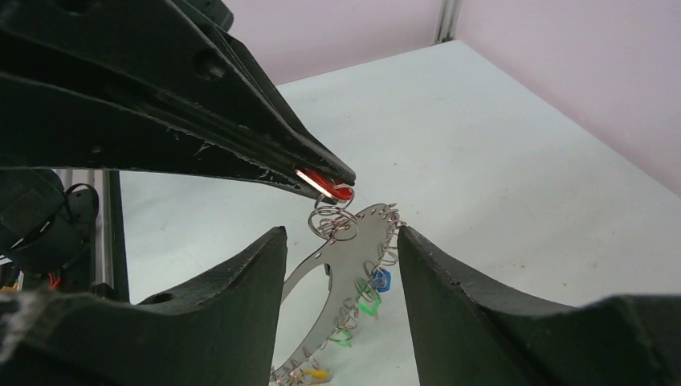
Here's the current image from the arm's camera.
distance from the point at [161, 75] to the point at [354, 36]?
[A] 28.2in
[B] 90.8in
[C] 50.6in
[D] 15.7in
A
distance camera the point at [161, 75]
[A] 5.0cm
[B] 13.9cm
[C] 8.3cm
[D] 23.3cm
C
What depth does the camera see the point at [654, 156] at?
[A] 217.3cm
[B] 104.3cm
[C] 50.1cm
C
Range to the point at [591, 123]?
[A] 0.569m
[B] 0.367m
A
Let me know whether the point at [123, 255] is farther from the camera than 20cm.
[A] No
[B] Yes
B
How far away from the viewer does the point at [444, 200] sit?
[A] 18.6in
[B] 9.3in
A
